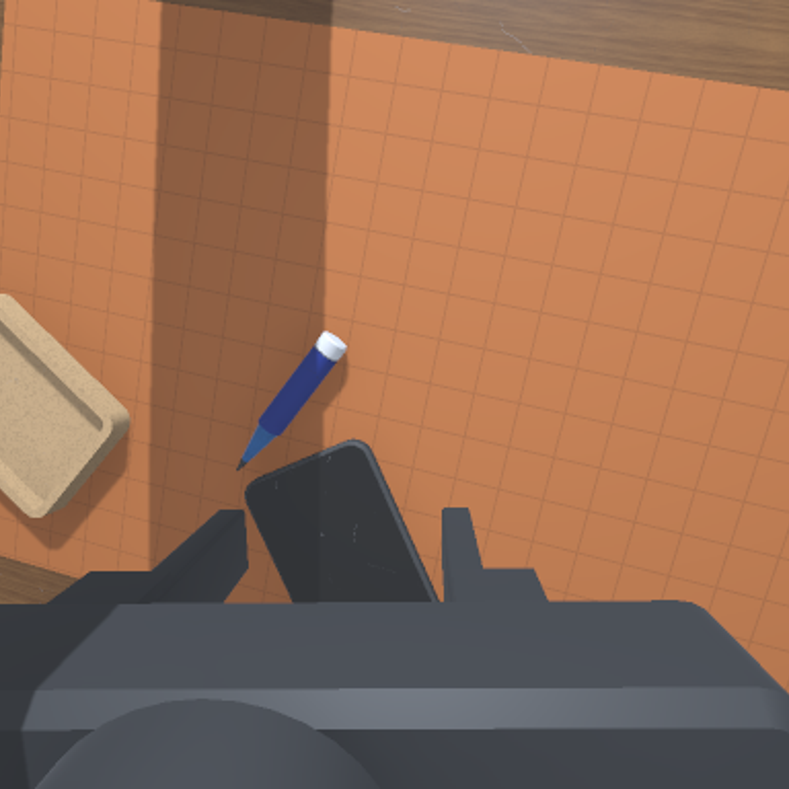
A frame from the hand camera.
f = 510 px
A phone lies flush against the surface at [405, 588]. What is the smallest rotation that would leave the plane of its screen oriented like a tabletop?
0 deg
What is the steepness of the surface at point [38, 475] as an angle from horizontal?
0 deg
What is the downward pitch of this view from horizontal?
76 deg
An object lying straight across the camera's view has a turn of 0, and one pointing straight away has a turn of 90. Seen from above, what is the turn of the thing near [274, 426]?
51 deg
